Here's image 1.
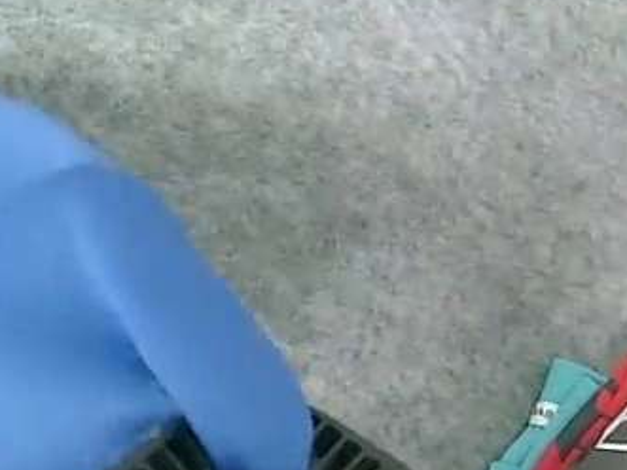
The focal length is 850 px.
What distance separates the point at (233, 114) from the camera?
~0.320 m.

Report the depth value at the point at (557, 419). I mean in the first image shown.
~0.318 m.

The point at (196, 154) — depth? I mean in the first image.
~0.315 m.

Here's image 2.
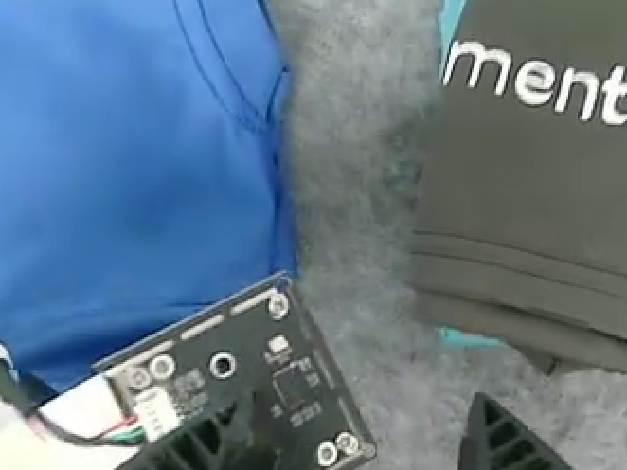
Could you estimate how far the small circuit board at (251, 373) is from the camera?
~0.150 m.

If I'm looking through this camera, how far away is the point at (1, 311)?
~0.281 m.

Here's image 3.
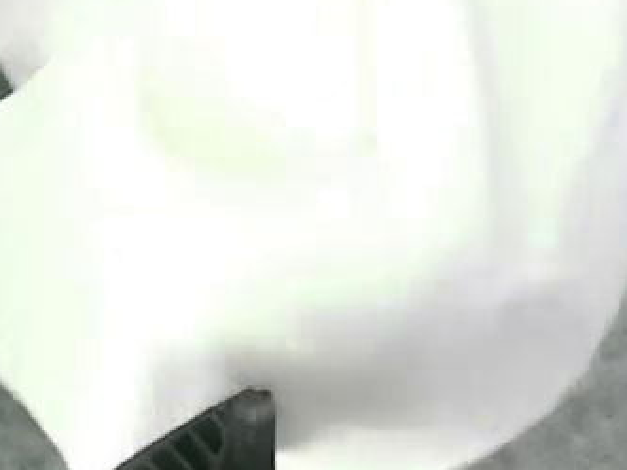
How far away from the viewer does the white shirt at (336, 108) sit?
~0.170 m.

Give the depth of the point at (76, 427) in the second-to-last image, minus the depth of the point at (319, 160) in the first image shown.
-0.181 m.

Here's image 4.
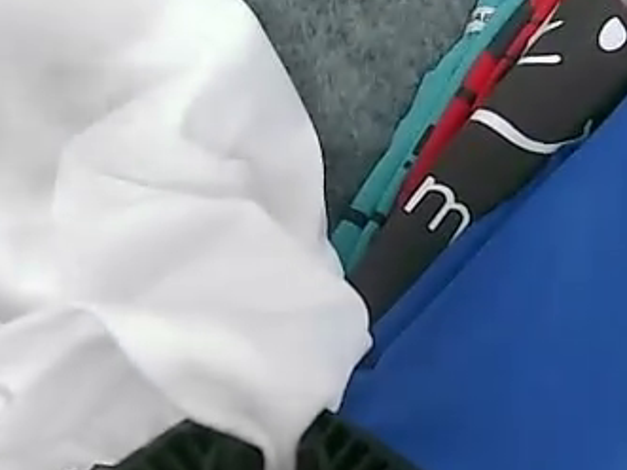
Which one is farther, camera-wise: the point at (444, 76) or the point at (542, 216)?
The point at (444, 76).

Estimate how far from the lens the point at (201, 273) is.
~0.143 m.

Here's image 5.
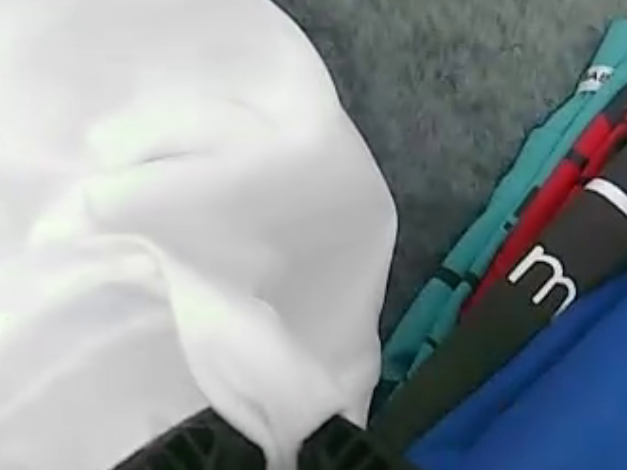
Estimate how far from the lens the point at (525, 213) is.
~0.249 m.

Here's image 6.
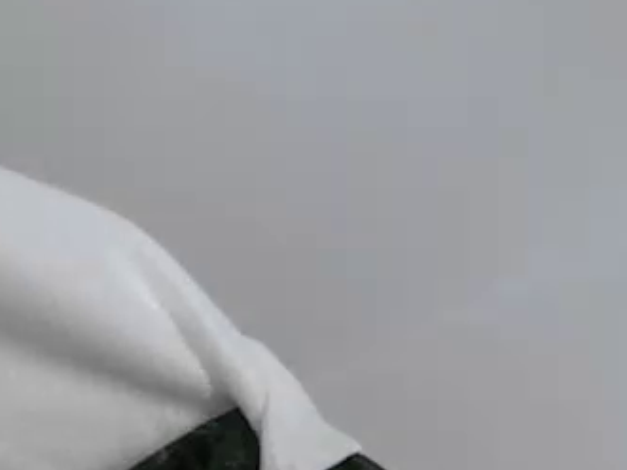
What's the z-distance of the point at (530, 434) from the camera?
~0.604 m.

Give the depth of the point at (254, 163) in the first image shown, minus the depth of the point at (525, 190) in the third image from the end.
0.065 m.

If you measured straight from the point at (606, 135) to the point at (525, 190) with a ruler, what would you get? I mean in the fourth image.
~0.028 m.

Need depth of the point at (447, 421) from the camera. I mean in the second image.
~0.301 m.

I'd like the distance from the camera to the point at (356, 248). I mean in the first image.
~0.325 m.

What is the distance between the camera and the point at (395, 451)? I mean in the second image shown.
~0.298 m.

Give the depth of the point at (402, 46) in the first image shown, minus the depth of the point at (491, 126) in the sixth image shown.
-0.266 m.

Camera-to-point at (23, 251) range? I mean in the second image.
~0.284 m.

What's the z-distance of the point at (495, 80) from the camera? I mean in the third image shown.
~0.160 m.

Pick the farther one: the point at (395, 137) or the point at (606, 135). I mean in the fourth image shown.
The point at (395, 137).

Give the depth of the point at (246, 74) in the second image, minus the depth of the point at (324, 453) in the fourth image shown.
0.167 m.

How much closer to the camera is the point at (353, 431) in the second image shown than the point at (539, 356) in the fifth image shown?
0.067 m.

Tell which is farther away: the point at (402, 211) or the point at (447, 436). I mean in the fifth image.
The point at (402, 211).

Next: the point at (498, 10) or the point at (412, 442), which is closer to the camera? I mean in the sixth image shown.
The point at (498, 10).

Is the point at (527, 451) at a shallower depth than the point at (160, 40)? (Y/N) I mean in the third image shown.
N.

